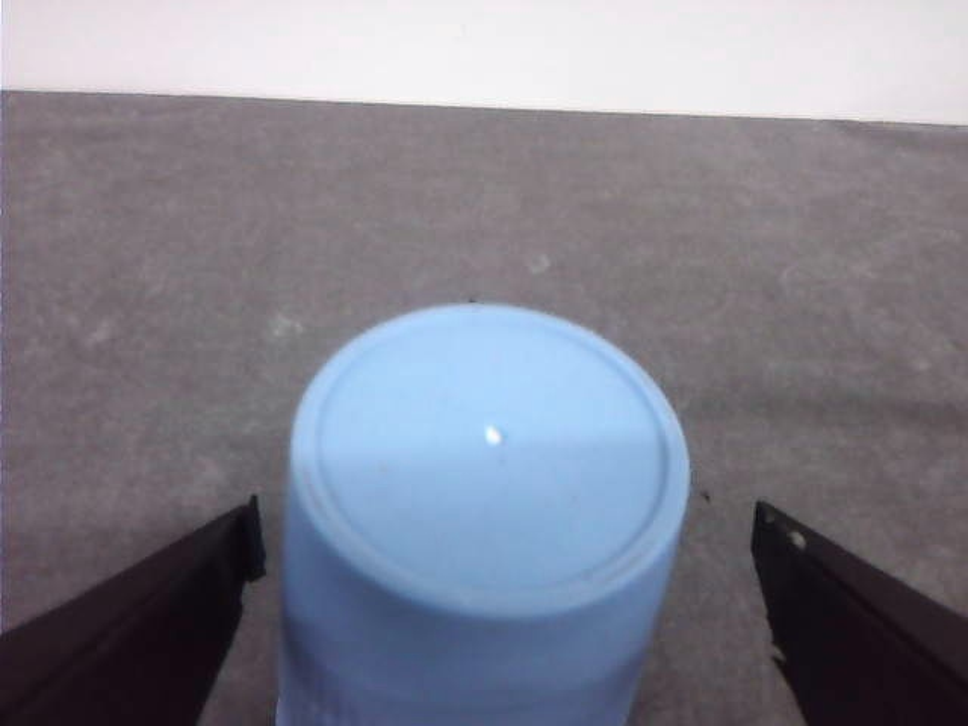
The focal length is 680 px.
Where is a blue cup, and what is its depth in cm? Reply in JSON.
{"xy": [489, 465], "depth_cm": 9.4}
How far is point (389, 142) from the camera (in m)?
0.382
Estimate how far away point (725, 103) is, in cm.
44.3
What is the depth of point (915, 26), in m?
0.421
